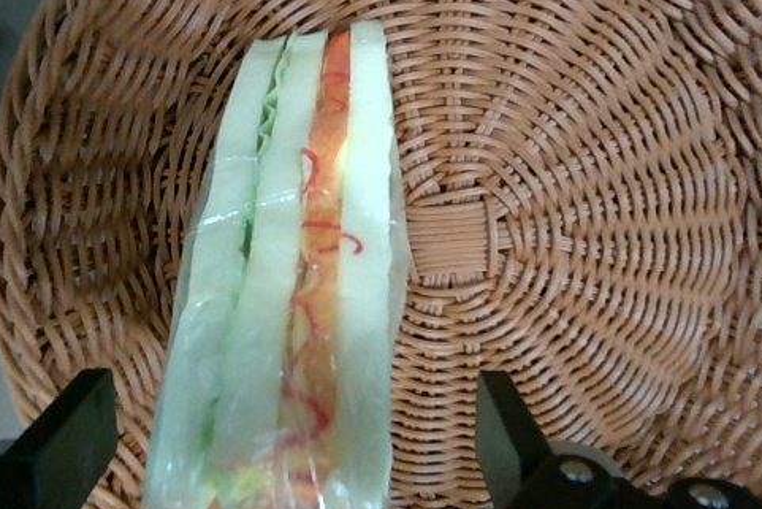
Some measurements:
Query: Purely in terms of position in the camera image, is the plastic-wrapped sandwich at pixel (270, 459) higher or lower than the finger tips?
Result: lower
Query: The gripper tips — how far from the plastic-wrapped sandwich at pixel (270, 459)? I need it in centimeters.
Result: 4.4 centimeters
